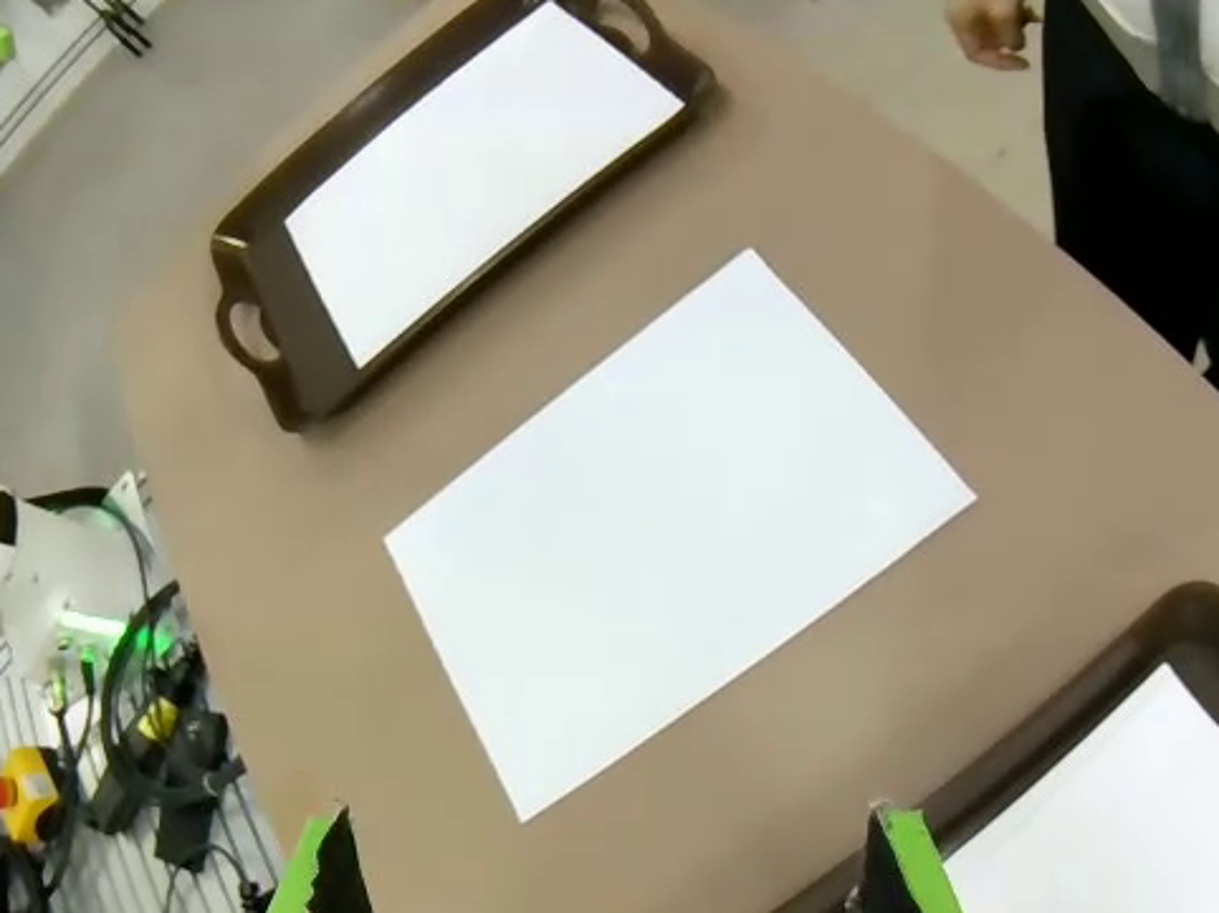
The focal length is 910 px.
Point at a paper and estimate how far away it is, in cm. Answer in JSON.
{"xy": [724, 479], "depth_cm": 49.6}
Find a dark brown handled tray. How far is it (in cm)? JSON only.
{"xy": [309, 378], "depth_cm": 64.6}
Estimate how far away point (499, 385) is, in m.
0.58
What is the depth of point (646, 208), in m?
0.57
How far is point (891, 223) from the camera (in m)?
0.50
